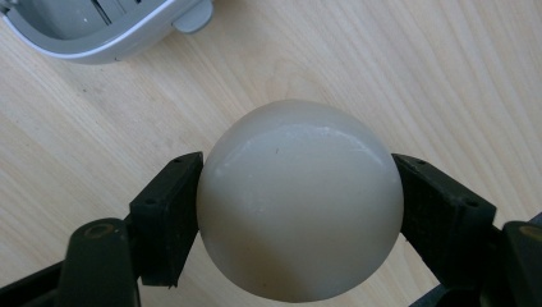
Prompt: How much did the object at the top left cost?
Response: The photo can't tell us its price.

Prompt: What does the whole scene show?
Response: A pale, rounded object sits between the two black jaws of a gripper, above a light surface with a wood grain. Part of a grey plastic object with a rounded edge and a small tab shows at the top left.

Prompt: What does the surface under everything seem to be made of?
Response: Wood or wood-look laminate

Prompt: I'd like to know how much farther the point at [244, 99] is than the point at [266, 129] from where the camera is. [inches]
Response: 4.1 in

Prompt: Quick sanity check: the cream ball at [301, 197] more than 1 in out from the camera?
Response: yes

Prompt: Is the gap between the camera and the point at [192, 120] smaller than 20 in?
Response: yes

